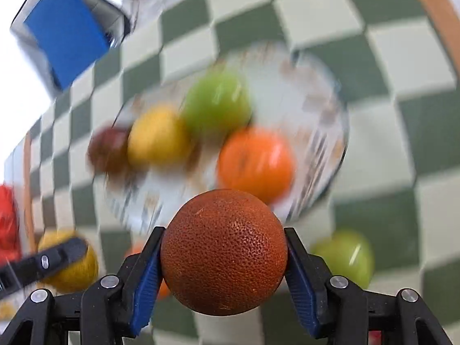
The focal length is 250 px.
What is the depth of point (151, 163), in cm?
20.8
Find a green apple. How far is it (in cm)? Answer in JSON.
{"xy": [346, 252], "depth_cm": 15.4}
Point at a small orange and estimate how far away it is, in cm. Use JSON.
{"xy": [255, 164], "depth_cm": 17.0}
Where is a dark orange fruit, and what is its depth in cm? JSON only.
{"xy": [224, 245], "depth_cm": 8.4}
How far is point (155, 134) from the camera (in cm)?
20.3
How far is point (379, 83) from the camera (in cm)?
18.0
